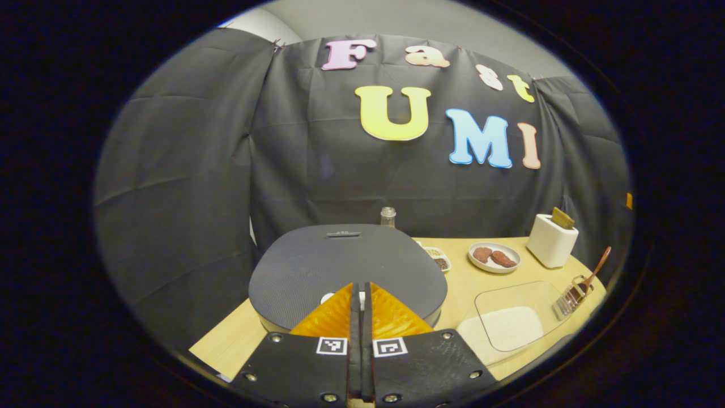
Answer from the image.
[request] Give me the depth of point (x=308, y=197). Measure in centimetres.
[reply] 80
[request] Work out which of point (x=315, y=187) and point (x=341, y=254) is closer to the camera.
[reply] point (x=341, y=254)
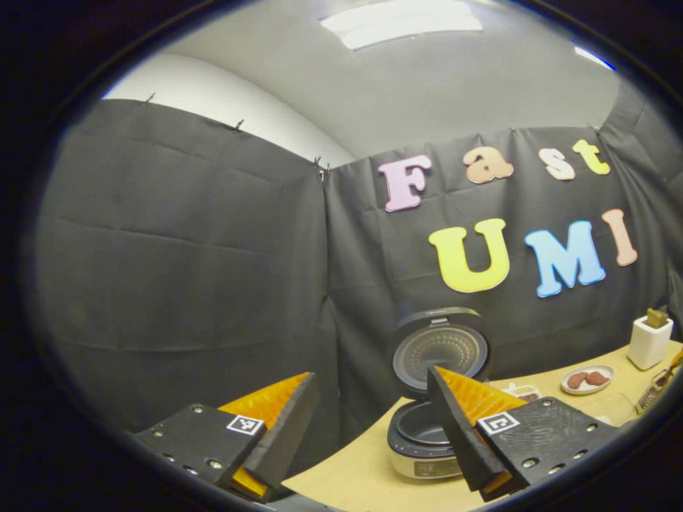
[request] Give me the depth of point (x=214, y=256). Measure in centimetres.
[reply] 76
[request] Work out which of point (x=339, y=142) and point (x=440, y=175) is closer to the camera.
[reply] point (x=440, y=175)
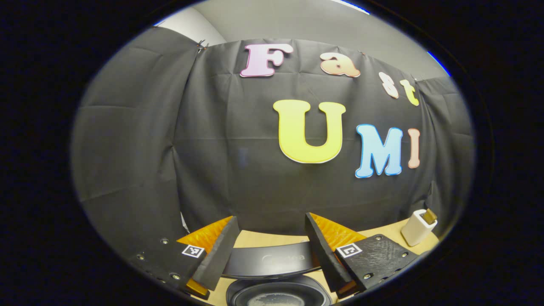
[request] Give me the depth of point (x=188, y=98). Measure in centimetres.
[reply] 62
